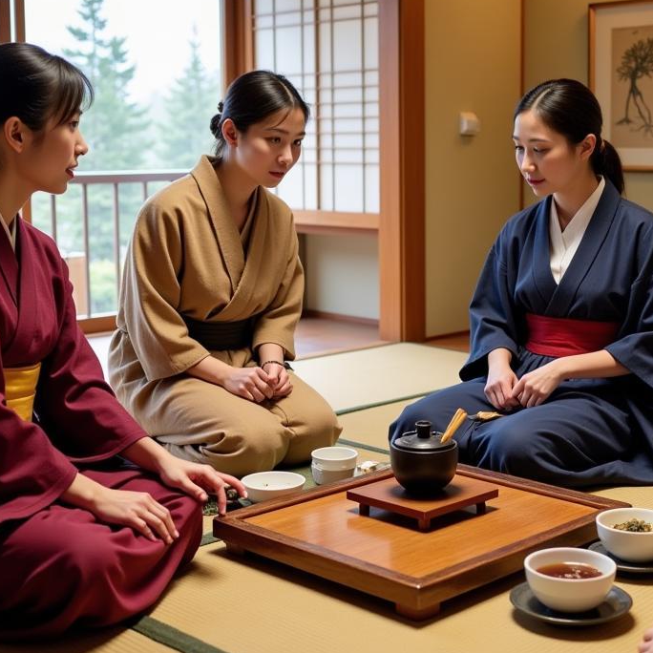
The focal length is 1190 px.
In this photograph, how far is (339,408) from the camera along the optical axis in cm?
463

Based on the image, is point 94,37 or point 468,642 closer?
point 468,642

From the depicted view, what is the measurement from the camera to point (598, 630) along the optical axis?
7.83 ft

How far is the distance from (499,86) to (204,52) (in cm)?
181

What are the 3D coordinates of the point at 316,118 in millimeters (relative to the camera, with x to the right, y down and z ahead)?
(-58, -1198, 6860)

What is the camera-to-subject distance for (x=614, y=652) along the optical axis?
2.29m

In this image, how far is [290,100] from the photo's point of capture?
11.9ft

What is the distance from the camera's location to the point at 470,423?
3.56 metres

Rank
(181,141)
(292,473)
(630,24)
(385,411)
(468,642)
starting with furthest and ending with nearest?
(181,141) → (630,24) → (385,411) → (292,473) → (468,642)

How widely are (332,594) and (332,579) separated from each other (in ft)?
0.23

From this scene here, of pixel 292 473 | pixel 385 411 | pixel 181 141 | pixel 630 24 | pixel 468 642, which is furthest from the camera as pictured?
pixel 181 141

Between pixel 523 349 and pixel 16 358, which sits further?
pixel 523 349

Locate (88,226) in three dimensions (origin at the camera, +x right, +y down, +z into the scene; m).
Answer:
(-1.40, -0.59, 7.04)

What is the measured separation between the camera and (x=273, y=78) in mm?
3630

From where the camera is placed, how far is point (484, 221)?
263 inches

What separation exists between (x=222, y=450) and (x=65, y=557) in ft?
3.76

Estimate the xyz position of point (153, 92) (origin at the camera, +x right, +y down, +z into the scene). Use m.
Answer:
(-1.03, -1.39, 7.08)

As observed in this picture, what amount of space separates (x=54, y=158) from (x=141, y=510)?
2.58 ft

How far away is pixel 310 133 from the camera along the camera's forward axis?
22.7ft

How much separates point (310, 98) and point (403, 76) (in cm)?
95

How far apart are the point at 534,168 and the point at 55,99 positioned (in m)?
1.60

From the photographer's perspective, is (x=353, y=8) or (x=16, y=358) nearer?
(x=16, y=358)

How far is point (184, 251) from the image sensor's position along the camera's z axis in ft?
11.9
